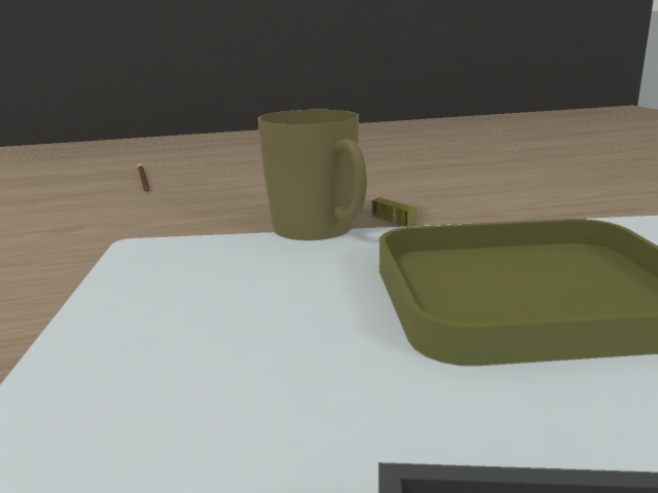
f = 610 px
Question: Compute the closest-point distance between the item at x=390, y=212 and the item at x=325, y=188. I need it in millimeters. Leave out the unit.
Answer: 28

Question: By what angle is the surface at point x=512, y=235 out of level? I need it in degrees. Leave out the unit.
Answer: 90

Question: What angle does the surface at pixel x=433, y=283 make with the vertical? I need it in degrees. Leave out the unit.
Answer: 90

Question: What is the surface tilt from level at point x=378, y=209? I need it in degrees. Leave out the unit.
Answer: 89

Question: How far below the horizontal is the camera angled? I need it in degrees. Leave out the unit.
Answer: 20

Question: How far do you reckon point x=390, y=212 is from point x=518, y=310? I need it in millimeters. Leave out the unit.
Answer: 220

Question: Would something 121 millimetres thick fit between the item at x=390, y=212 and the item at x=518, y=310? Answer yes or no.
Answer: no

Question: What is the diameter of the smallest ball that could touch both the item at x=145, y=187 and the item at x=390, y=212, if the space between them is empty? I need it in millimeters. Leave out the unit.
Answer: 282

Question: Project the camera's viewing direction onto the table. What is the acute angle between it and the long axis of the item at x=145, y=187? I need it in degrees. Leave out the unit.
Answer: 19

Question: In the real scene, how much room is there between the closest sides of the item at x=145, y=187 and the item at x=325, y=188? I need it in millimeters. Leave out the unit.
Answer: 206

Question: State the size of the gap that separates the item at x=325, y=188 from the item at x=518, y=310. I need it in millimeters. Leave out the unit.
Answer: 38

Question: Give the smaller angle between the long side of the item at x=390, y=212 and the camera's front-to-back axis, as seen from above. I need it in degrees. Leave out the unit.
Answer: 38

